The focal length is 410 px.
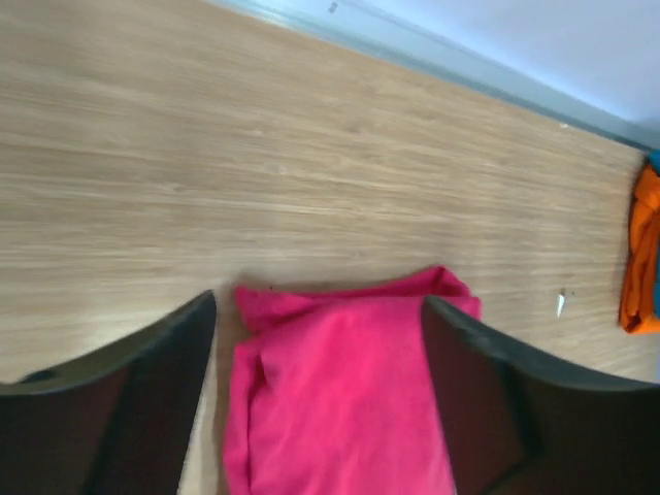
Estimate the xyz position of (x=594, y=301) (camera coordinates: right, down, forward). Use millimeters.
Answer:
(318, 63, 484)

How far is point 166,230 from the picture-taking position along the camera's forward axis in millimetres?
216

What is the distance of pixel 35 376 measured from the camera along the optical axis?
0.07m

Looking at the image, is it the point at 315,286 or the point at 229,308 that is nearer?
the point at 229,308

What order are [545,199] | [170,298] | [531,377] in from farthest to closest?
[545,199] > [170,298] > [531,377]

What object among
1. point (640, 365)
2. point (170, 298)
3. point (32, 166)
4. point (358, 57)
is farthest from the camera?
point (640, 365)

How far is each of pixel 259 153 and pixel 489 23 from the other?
0.20m

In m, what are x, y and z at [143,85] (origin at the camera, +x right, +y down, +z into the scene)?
(-0.095, -0.083, 0.203)

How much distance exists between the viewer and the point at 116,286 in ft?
0.68

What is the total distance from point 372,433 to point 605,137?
425mm

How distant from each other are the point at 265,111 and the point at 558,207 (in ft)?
1.09

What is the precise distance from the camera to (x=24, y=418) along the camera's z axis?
0.05 m

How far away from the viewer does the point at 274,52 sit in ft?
0.78

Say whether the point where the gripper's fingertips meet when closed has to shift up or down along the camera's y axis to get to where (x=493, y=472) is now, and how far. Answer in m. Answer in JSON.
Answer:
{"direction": "down", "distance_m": 0.030}

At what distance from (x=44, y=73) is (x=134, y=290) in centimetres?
10.9

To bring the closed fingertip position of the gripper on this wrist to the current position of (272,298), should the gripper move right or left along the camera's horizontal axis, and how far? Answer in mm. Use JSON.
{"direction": "left", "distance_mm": 30}

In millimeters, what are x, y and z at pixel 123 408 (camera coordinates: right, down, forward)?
(-40, 31, 78)

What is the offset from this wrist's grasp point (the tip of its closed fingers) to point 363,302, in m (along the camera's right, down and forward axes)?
(0.024, 0.015, 0.105)

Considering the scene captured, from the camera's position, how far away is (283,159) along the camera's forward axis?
0.814 ft

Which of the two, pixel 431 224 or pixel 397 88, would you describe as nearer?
pixel 397 88

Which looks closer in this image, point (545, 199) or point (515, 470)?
point (515, 470)

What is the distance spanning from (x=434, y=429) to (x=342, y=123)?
22.1 centimetres

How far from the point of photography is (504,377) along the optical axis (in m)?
0.08

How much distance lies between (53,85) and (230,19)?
97 mm

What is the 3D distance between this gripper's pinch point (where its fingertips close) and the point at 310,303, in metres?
0.10

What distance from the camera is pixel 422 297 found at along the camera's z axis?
0.984 ft

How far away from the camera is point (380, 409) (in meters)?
0.27
